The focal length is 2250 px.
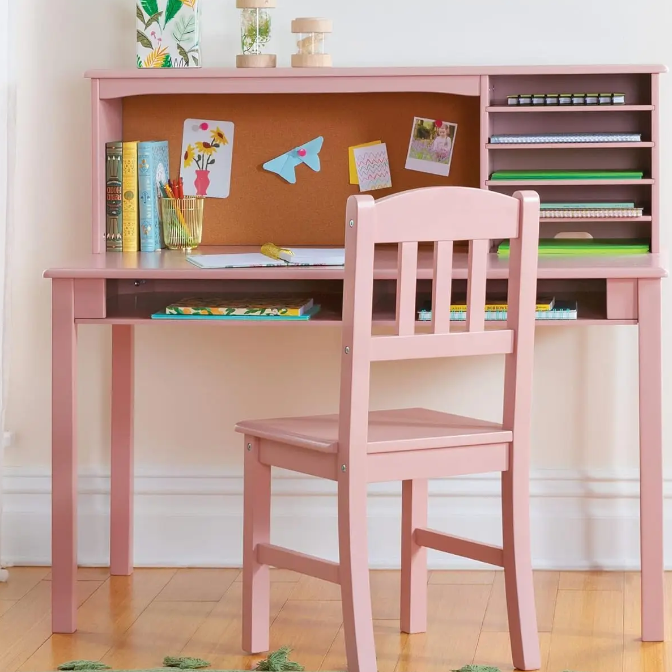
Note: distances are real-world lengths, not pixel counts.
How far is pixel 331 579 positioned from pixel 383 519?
59.6 inches

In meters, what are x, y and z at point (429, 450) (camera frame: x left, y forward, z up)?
(-0.16, 3.82, -0.19)

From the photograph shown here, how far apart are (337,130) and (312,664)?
1.60 meters

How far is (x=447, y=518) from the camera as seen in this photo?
5.32 m

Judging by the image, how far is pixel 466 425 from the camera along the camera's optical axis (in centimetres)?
402

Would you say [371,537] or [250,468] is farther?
[371,537]

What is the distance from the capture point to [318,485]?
17.6 feet

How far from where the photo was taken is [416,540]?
14.3ft

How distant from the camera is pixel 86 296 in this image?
435cm

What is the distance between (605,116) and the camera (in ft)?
16.7

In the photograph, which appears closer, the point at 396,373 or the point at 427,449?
the point at 427,449

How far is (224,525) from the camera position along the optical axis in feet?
17.6

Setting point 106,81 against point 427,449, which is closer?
point 427,449

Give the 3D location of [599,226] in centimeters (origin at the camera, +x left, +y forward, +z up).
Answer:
(-60, 510, 25)

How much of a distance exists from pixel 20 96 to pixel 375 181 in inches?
34.2

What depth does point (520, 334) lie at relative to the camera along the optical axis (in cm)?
389

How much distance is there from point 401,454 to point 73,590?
1.01 m

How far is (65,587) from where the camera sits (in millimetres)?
4485

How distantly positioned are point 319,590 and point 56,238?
1.09 metres

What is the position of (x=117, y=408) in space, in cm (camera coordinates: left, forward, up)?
(50, 520, -17)

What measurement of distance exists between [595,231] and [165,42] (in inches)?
41.7
